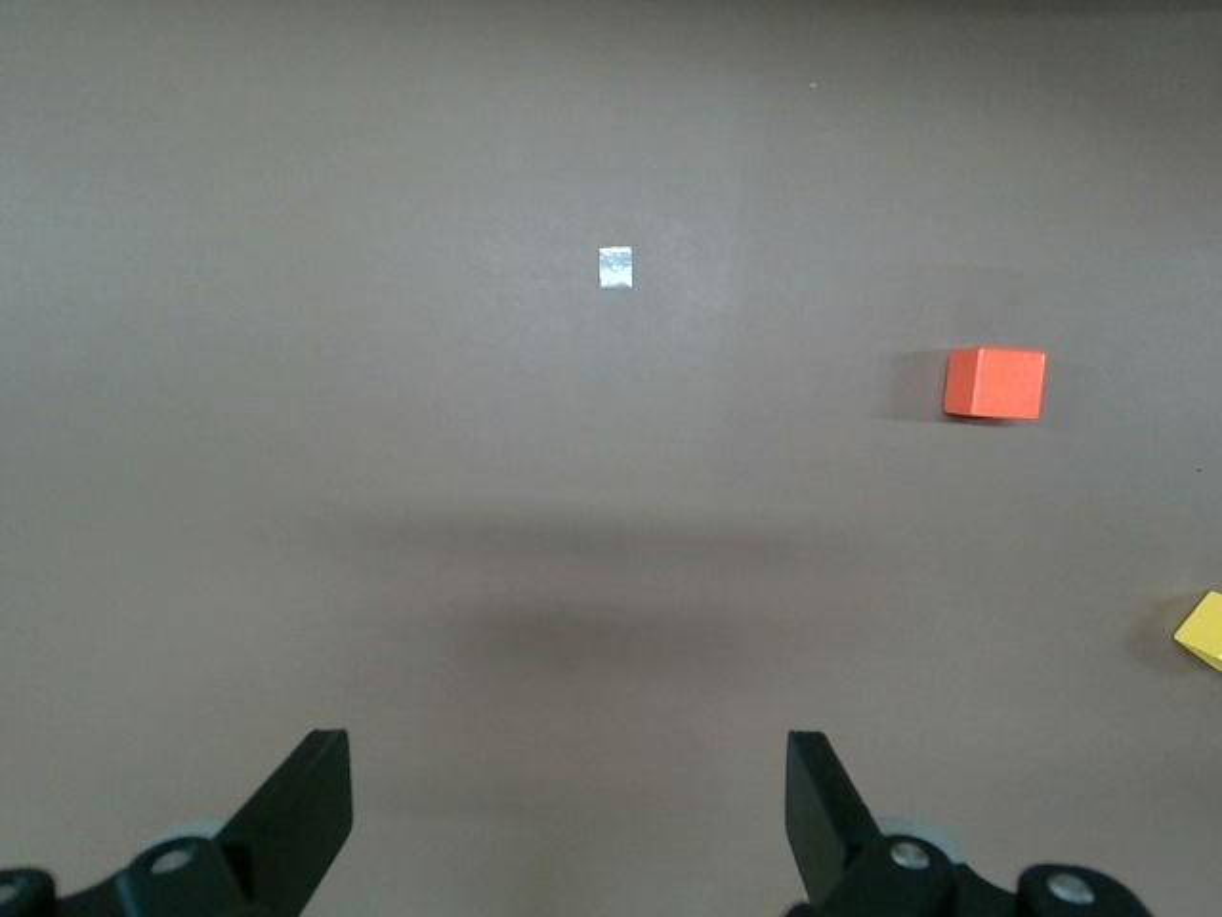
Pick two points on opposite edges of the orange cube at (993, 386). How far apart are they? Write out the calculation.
True size ≈ 5.0 cm
Opposite edges: (991, 416), (998, 346)
Size in the image = √((998 − 991)² + (416 − 346)²) = 70 px
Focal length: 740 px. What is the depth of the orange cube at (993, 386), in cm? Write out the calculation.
Depth = focal length × true size / size in the image = 740 × 5.0 / 70 = 52.9 cm
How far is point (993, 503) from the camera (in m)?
0.582
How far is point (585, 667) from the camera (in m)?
0.598
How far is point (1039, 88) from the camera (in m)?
0.542
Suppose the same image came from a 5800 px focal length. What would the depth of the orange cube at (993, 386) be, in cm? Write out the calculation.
Depth = focal length × true size / size in the image = 5800 × 5.0 / 70 = 414.3 cm
